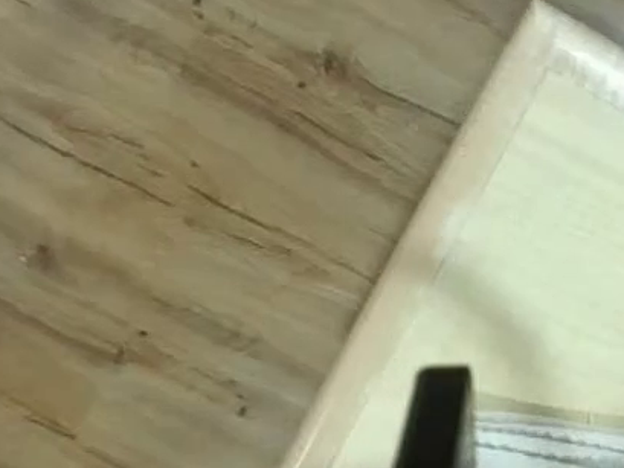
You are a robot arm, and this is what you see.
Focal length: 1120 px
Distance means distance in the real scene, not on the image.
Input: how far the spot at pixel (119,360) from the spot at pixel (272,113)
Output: 0.37 m
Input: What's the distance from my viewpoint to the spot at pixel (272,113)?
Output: 1.38 m
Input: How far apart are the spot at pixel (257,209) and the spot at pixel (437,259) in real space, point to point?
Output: 0.87 m
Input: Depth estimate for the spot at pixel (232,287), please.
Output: 1.42 m
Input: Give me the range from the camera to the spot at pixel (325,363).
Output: 1.40 m
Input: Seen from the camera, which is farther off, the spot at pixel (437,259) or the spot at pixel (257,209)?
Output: the spot at pixel (257,209)
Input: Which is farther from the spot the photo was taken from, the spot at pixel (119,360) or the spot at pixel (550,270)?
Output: the spot at pixel (119,360)
